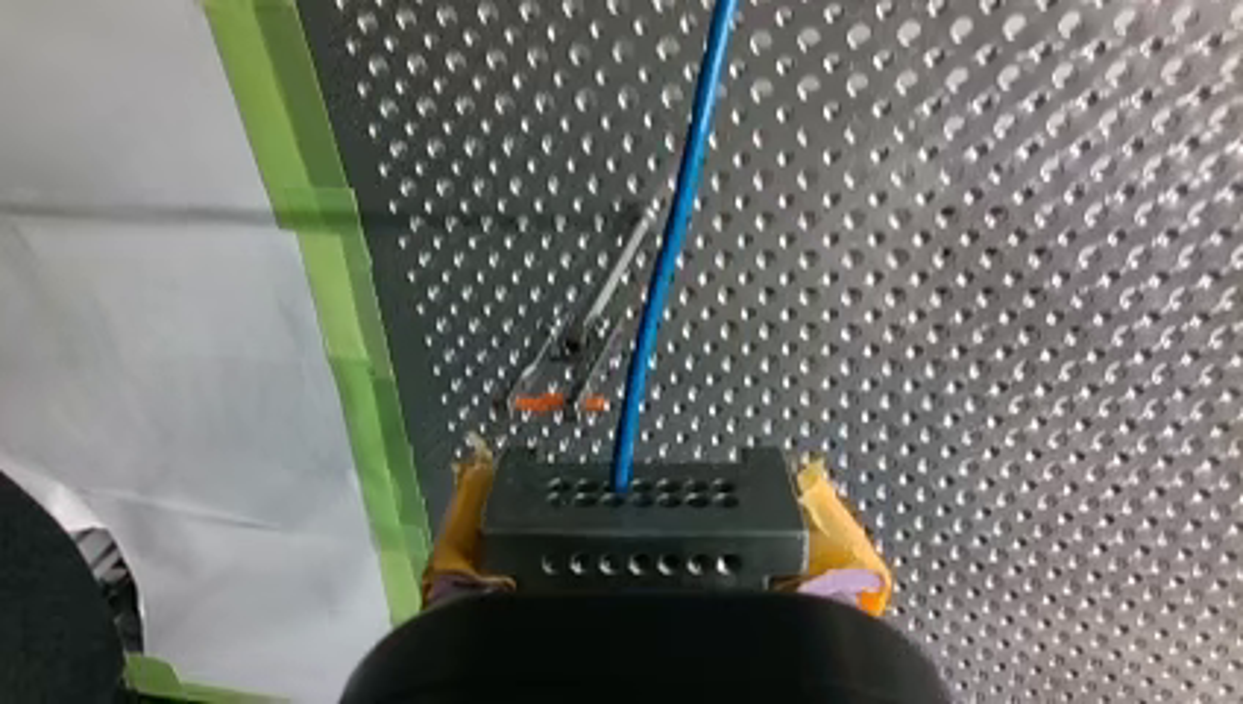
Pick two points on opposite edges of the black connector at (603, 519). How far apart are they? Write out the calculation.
Physical size ≈ 4.0 cm
Opposite edges: (484, 521), (801, 517)
Size in the image = √((801 − 484)² + (521 − 517)²) = 317 px
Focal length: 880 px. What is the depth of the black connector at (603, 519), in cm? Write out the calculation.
Depth = focal length × physical size / size in the image = 880 × 4.0 / 317 = 11.1 cm
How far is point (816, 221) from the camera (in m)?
0.412
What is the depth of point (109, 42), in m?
0.447
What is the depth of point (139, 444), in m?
0.637
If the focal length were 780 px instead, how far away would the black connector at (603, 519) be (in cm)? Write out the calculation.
Depth = focal length × physical size / size in the image = 780 × 4.0 / 317 = 9.8 cm
